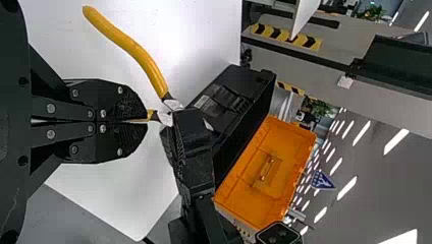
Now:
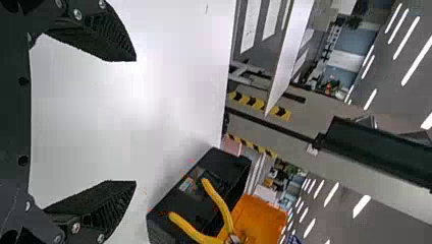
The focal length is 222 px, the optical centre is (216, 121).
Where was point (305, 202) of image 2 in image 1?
[332, 143]
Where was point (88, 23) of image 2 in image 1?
out of view
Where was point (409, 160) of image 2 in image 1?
out of view
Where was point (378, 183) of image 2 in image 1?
[420, 114]
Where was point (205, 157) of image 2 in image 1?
[222, 74]
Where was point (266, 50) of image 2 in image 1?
out of view
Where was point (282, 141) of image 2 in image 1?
[311, 76]
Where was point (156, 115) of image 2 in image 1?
out of view
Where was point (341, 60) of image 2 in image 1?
out of view
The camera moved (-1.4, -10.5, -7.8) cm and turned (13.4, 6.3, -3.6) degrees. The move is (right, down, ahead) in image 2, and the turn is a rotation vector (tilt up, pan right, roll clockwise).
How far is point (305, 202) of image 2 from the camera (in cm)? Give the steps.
In image 1: (332, 143)
Lens distortion: small
With the camera's turn undone = (332, 143) rotated by (-13.4, -6.3, 3.6) degrees = (305, 202)
Shift in x = 305 − 305 = 0 px, too small to triangulate
Depth by eye ≈ 1022.1 cm
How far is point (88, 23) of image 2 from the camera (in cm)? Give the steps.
In image 1: out of view, so can't triangulate
Depth by eye ≈ 16.0 cm
